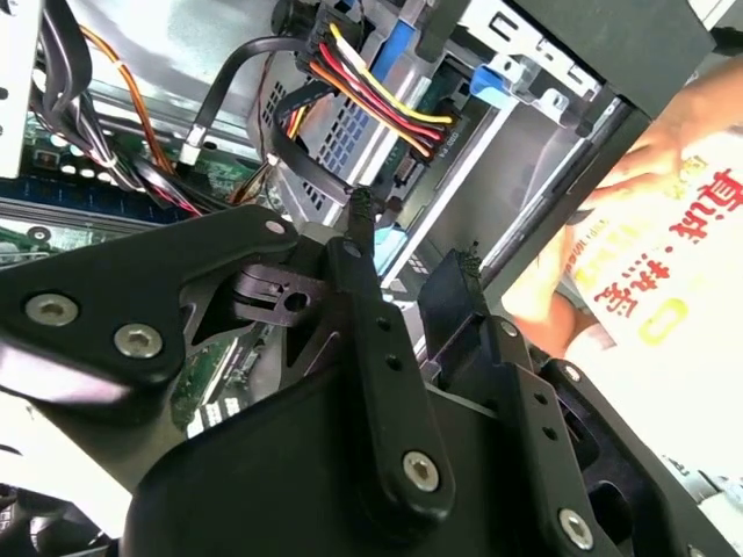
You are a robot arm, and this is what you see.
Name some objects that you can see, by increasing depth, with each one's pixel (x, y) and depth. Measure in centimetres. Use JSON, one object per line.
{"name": "black cable", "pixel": [63, 43], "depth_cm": 13.5}
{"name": "black cable", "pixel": [285, 147], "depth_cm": 15.9}
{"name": "multicolored wire cable", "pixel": [339, 65], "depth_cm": 16.3}
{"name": "green circuit board", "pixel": [447, 79], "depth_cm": 17.5}
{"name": "black cable", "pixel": [60, 125], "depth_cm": 18.6}
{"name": "black cable", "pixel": [87, 117], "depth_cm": 18.8}
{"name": "black cable", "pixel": [217, 92], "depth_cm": 23.1}
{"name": "black cable", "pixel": [171, 185], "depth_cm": 23.6}
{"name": "orange wire", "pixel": [160, 157], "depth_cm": 24.3}
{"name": "green circuit board", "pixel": [219, 172], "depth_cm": 30.8}
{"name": "green circuit board", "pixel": [199, 370], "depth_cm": 35.5}

